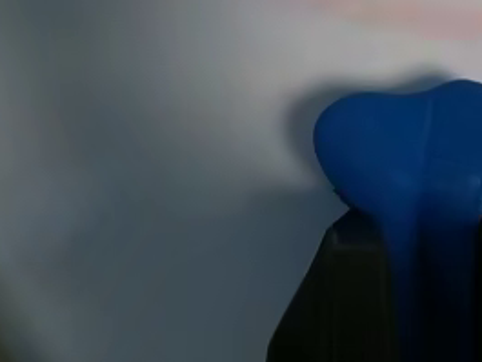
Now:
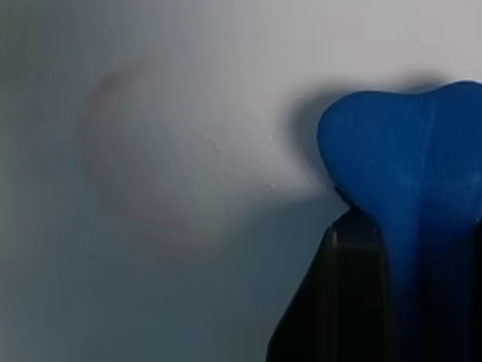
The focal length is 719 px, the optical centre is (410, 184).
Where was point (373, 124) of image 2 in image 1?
moved
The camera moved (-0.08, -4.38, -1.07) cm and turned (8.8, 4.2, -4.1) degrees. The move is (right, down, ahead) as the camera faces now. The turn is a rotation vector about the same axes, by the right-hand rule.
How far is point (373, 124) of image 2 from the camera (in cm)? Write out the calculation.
Same point in image 1: it moved, so can't triangulate
Depth ≈ 13.9 cm
